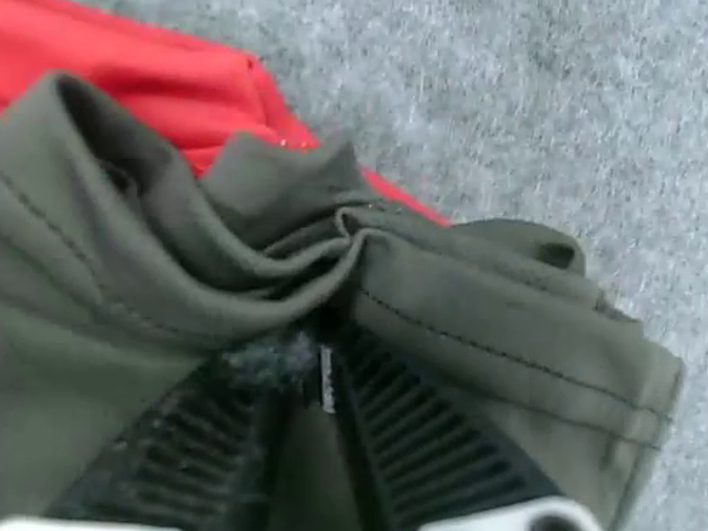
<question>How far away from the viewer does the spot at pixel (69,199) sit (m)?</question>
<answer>~0.099 m</answer>
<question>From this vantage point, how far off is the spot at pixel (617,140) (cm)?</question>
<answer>~18.6 cm</answer>
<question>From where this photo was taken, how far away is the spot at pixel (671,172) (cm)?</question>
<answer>~19.6 cm</answer>
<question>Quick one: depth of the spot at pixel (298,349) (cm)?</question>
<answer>~12.1 cm</answer>
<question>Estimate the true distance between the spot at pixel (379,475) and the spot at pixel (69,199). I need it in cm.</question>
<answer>~6.2 cm</answer>
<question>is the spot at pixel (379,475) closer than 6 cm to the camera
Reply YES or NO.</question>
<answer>NO</answer>
